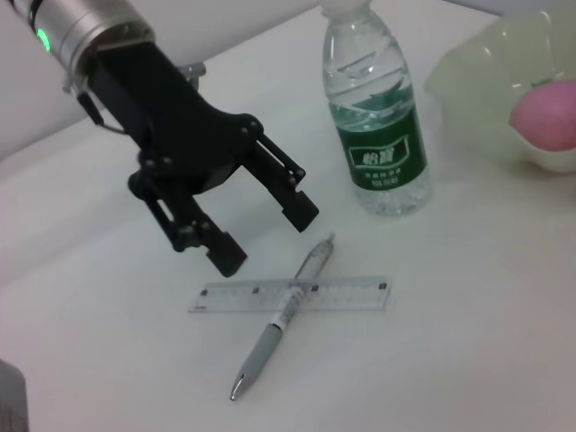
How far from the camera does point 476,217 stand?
0.43m

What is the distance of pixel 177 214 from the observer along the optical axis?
0.33 m

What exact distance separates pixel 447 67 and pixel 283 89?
0.795 ft

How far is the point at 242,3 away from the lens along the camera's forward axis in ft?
2.77

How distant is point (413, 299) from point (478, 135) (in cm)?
13.7

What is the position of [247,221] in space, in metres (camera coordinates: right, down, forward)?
(-0.035, 0.005, 0.511)

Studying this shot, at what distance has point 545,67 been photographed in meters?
0.53

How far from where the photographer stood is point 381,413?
329 mm

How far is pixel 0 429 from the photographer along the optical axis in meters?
1.43

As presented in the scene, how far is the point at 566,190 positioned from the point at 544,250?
62 millimetres

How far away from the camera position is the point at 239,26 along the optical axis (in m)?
0.86

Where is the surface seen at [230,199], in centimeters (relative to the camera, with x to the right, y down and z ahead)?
(-5.3, -1.5, 54.7)

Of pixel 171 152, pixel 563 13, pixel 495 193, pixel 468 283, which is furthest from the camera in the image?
pixel 563 13

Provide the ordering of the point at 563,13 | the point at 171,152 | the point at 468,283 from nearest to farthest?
the point at 171,152, the point at 468,283, the point at 563,13

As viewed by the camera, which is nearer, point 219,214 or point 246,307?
point 246,307

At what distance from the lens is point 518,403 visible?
0.31 metres

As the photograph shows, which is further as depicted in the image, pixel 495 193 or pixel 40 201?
pixel 40 201

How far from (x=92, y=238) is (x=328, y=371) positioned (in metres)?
0.30

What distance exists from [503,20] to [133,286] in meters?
0.39

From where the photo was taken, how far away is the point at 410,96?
1.333 feet

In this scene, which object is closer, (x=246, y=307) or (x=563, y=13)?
(x=246, y=307)

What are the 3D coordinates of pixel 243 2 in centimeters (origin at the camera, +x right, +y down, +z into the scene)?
(-6.4, -30.4, 84.5)

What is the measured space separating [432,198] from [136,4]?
1.766 ft
